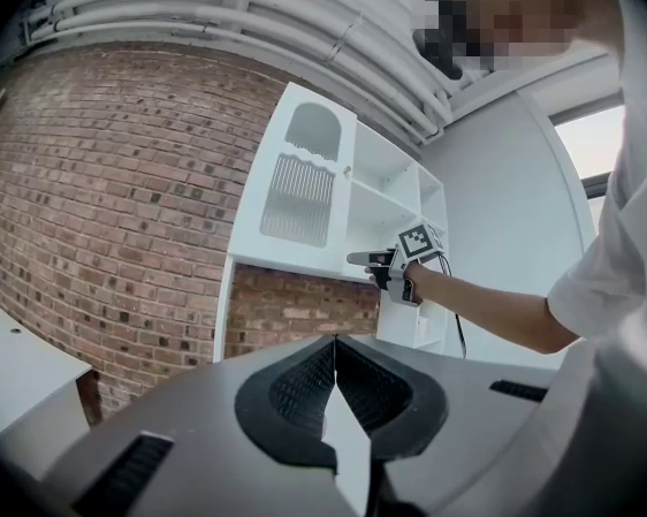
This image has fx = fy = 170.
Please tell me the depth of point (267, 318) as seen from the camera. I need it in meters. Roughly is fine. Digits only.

0.69

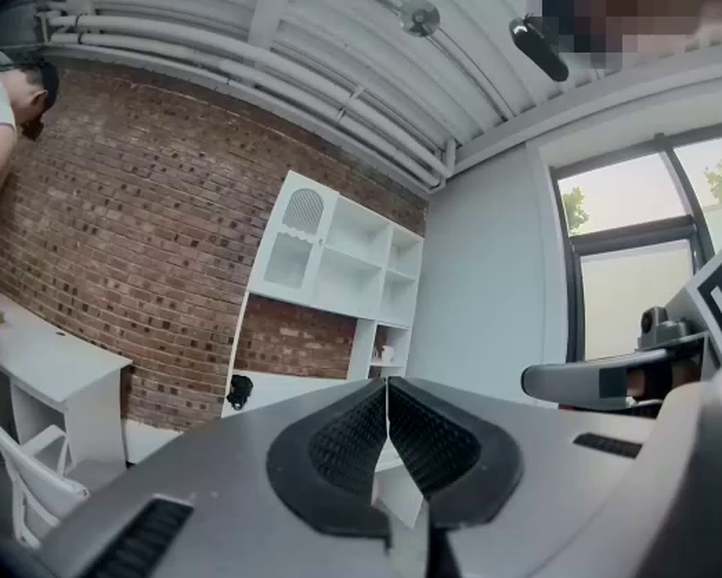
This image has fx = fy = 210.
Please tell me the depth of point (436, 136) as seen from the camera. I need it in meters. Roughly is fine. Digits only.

1.58

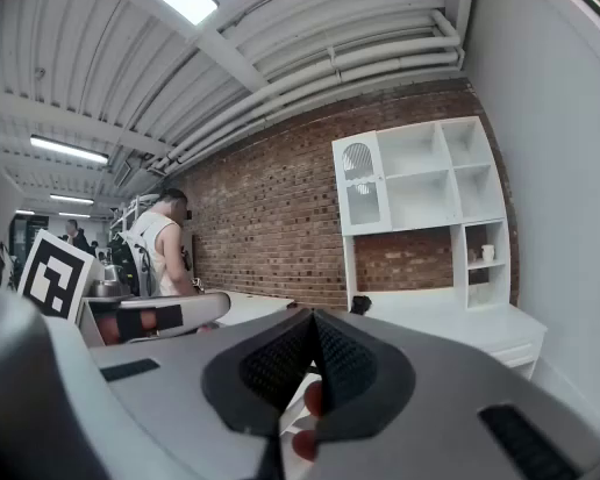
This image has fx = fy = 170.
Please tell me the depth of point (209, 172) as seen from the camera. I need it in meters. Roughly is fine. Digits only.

2.18

